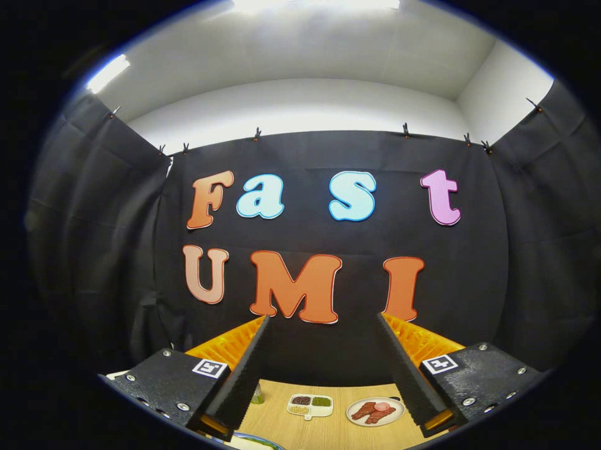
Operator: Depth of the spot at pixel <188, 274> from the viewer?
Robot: I'd estimate 98.1 centimeters.
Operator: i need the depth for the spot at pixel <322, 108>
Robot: Approximately 141.9 centimeters.
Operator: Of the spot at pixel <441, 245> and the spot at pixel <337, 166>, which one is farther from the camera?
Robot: I think the spot at pixel <337, 166>.
